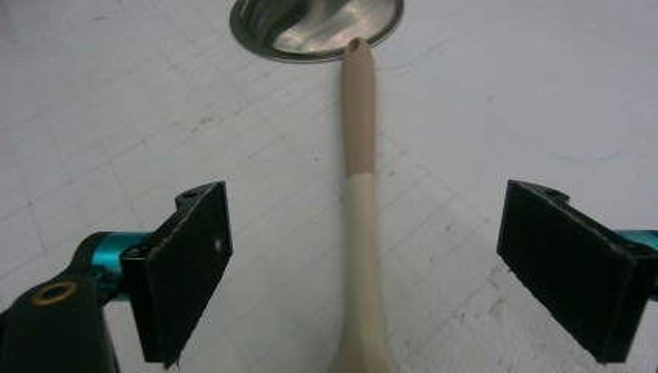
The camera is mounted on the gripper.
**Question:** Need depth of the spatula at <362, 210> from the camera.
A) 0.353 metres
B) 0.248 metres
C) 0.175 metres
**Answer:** C) 0.175 metres

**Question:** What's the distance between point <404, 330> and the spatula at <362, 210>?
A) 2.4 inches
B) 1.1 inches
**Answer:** A) 2.4 inches

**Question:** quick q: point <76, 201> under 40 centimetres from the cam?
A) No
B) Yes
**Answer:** B) Yes

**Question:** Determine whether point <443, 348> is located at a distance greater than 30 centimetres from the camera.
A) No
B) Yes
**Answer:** A) No

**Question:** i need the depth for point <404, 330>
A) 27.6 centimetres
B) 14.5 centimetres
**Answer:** B) 14.5 centimetres

